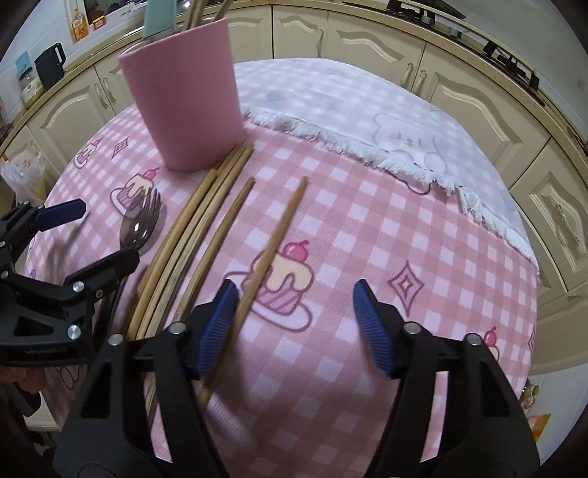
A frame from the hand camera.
What's the distance to the point at (337, 145) from the camera position (centimetres)? Just the number. -> 17.9
The point at (109, 186) — depth (centimetres)? Just the number. -> 16.1
The point at (314, 419) is how far from the camera (centimetres)? Just the number. -> 8.6
Checking: how far is the point at (221, 79) from the point at (445, 168) (centimetres)? Just the number. -> 20.0
What's the distance from my viewpoint to the point at (445, 168) (centimetres)? Just the number. -> 17.3
